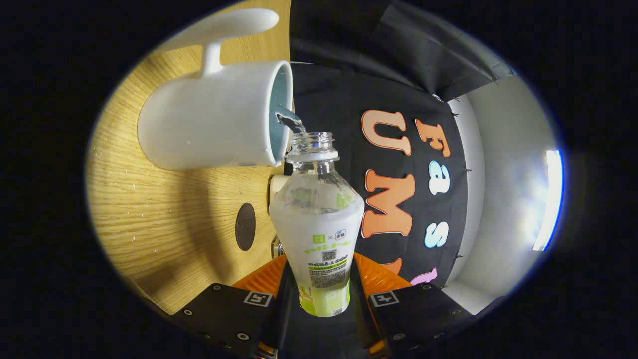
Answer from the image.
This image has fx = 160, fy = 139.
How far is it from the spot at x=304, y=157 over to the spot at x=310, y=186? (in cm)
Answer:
approx. 1.8 centimeters
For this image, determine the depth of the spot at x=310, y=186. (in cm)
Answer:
approx. 8.6 centimeters
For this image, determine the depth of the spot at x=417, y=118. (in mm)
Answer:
approx. 878 millimeters
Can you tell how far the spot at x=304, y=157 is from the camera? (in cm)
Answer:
approx. 8.3 centimeters
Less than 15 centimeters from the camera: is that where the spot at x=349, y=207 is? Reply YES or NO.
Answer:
YES
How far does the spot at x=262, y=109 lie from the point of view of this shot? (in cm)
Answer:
approx. 4.4 centimeters
